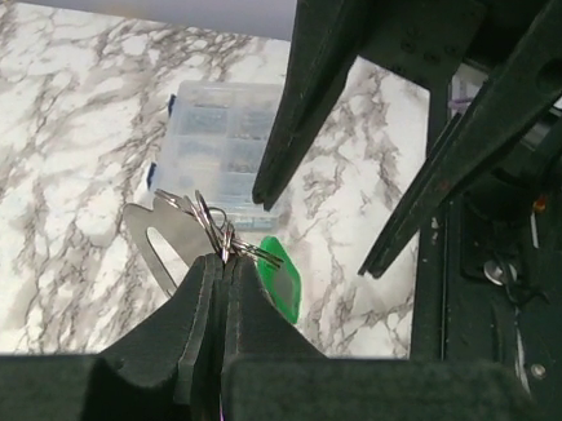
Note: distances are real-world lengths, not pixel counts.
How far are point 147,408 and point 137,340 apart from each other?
0.040 meters

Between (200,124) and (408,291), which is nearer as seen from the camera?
(408,291)

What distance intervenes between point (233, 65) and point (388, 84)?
219 millimetres

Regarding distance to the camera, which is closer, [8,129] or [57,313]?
[57,313]

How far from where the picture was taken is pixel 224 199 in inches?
20.34

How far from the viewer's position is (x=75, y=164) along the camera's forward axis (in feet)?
1.896

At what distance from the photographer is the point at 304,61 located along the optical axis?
0.523 feet

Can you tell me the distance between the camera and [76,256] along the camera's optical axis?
0.495 m

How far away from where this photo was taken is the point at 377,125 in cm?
64.8

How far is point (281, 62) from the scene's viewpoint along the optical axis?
0.730 meters

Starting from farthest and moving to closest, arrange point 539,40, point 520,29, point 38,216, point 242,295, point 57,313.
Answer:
point 38,216 → point 57,313 → point 520,29 → point 539,40 → point 242,295

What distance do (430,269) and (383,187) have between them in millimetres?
112

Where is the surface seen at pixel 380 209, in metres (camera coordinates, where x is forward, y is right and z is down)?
(0.557, 0.107, -0.001)

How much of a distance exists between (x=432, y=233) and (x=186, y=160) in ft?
0.898

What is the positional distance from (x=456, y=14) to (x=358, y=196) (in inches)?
15.90

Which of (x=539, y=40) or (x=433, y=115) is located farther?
(x=433, y=115)

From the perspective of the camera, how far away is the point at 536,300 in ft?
1.609

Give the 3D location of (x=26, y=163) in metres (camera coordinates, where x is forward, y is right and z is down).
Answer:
(0.576, -0.300, -0.056)

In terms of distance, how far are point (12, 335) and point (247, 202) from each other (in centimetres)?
25.1

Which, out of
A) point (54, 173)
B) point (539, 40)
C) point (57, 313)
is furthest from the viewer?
point (54, 173)

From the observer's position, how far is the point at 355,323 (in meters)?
0.467

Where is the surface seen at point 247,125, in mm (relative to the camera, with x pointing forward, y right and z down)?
(582, -39, -98)

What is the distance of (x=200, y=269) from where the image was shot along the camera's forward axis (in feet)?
0.434
